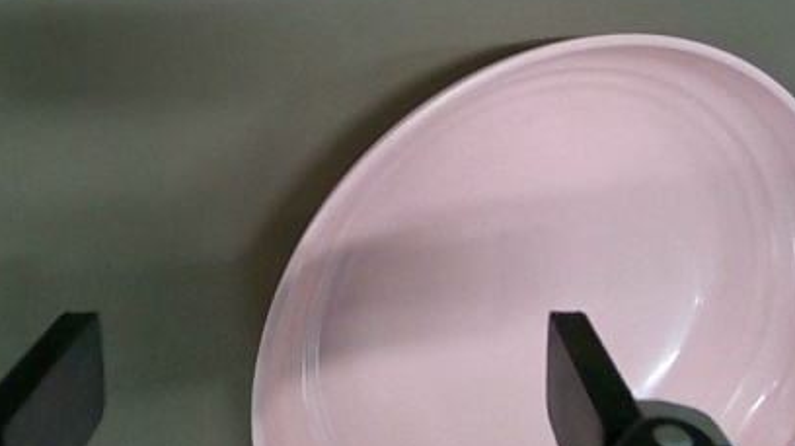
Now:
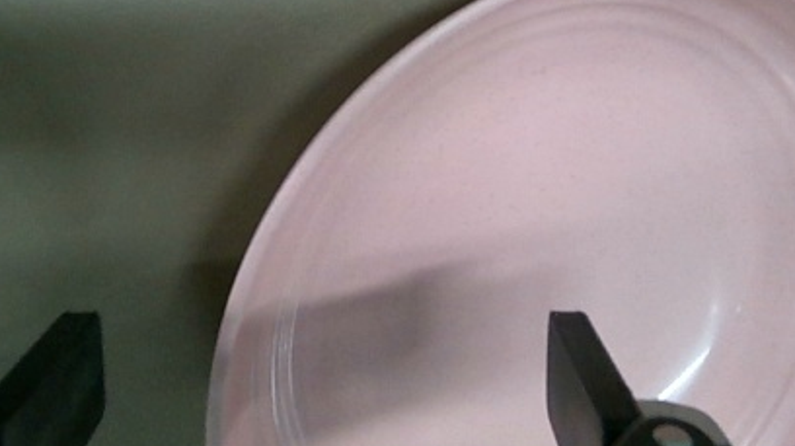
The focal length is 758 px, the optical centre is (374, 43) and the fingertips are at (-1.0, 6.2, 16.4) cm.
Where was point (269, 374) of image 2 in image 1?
[313, 308]
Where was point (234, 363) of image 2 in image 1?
[289, 298]
